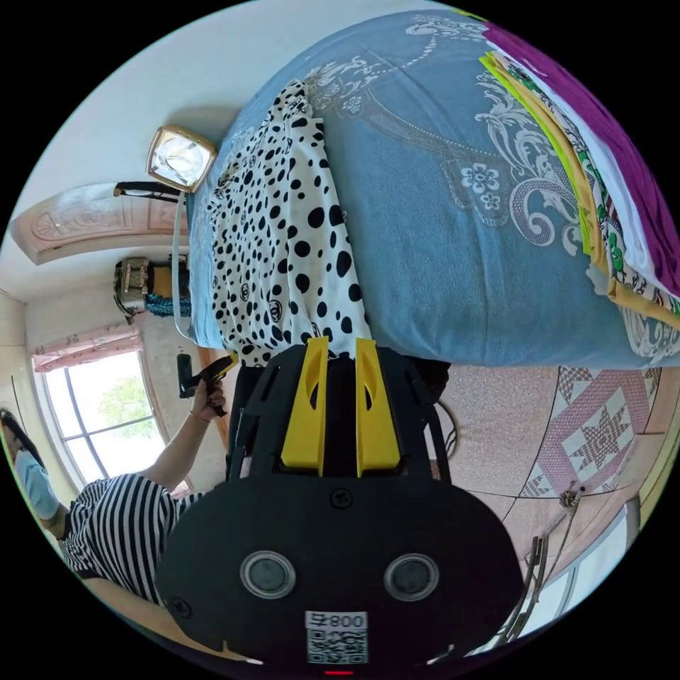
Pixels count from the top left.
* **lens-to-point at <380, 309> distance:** 221 mm
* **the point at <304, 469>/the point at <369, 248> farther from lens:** the point at <369, 248>
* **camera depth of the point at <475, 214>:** 140 mm
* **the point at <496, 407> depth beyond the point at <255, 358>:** 182 mm
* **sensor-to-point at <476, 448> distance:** 652 mm
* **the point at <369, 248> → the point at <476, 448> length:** 877 mm
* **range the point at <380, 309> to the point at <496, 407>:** 713 mm
